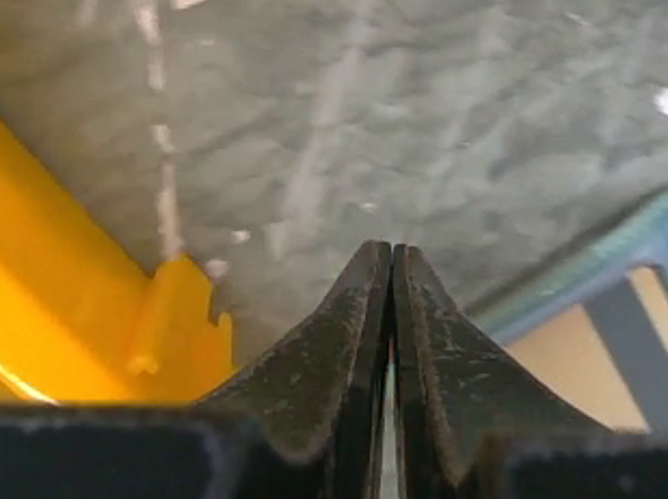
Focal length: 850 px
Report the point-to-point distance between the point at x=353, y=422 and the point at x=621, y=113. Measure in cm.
13.8

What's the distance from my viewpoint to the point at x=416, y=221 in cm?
19.3

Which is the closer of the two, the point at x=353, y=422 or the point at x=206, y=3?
point at x=353, y=422

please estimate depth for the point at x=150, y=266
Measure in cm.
19.0

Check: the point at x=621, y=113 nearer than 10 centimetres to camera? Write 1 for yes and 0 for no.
0

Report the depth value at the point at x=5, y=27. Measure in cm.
17.4

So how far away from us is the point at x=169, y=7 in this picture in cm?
17.6

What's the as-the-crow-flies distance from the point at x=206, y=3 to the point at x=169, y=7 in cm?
0.8

